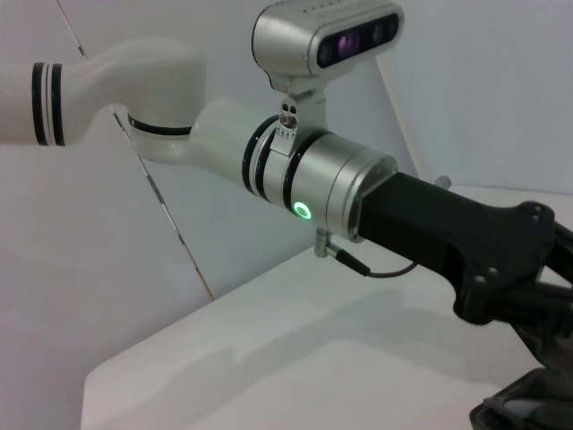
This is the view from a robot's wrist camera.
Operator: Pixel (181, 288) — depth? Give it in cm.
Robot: That's 80.6 centimeters.
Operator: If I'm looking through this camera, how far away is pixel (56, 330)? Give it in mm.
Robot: Its depth is about 752 millimeters.
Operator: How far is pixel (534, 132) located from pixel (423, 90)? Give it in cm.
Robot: Just about 19.4 centimeters.
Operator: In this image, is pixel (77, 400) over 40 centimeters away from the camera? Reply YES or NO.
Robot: YES.
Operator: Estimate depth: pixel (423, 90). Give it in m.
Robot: 0.819 meters, roughly.
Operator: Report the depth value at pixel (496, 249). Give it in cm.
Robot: Approximately 30.5 centimeters.
